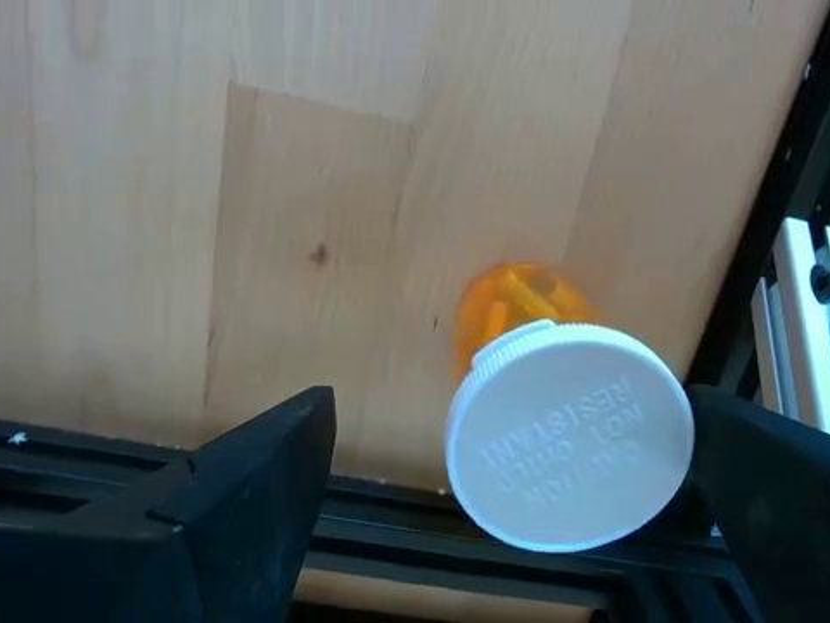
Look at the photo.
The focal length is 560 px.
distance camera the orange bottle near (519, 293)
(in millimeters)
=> I'd estimate 156 mm.
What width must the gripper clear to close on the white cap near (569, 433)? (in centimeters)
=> 4.3 cm, roughly.
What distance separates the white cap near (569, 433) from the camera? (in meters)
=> Maybe 0.098 m.
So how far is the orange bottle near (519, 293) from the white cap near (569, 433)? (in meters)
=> Just about 0.064 m.
